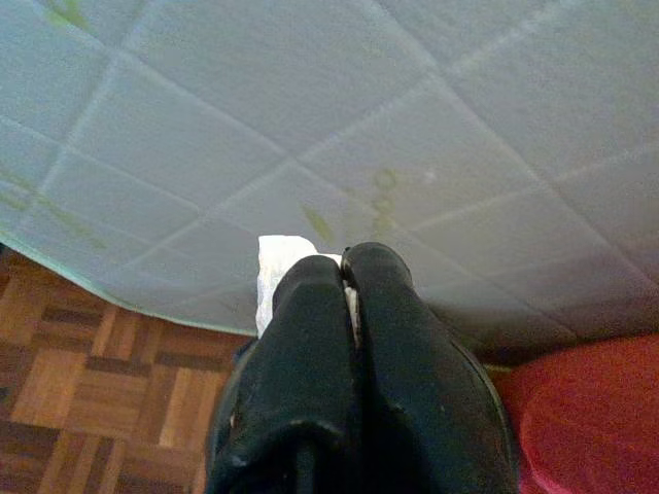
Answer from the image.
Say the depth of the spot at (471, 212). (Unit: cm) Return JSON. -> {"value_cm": 25.9}
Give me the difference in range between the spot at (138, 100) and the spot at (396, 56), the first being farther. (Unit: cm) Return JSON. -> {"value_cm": 3.9}
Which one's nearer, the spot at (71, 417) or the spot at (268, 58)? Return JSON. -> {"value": "spot at (268, 58)"}
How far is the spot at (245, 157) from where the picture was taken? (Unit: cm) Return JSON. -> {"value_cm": 23.7}
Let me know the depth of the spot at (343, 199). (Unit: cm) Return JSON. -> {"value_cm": 26.3}
